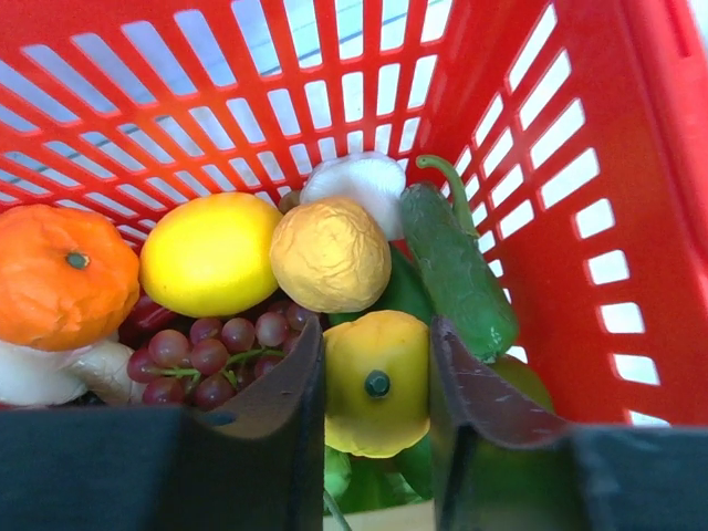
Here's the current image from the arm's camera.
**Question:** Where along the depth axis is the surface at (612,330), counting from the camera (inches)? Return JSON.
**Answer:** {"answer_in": 5.7}

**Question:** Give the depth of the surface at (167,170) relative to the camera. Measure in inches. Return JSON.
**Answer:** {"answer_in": 9.3}

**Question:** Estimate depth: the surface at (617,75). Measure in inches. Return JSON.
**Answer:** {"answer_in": 4.6}

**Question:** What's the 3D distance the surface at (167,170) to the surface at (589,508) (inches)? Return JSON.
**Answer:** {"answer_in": 9.4}

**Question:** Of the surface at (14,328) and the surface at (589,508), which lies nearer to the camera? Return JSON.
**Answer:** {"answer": "surface at (589,508)"}

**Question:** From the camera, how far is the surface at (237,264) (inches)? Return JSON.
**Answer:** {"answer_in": 9.8}

